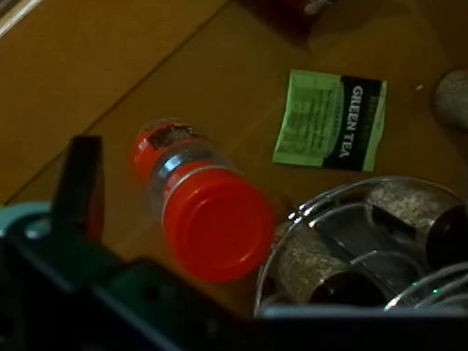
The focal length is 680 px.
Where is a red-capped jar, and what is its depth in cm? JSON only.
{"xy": [212, 207], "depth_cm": 33.2}
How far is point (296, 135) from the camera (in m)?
0.472
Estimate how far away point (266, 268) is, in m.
0.460
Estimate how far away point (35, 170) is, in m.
0.445
